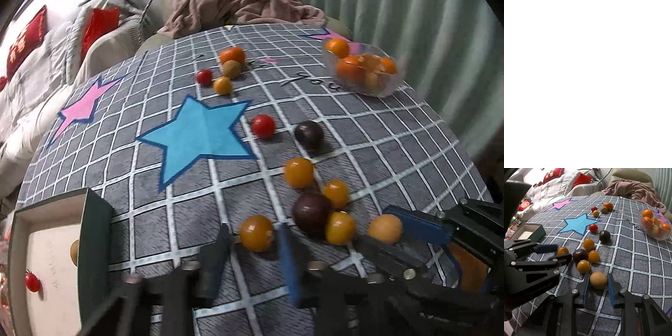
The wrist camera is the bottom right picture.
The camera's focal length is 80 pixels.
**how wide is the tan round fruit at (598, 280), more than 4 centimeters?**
No

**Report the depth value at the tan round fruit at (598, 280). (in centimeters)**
10 centimeters

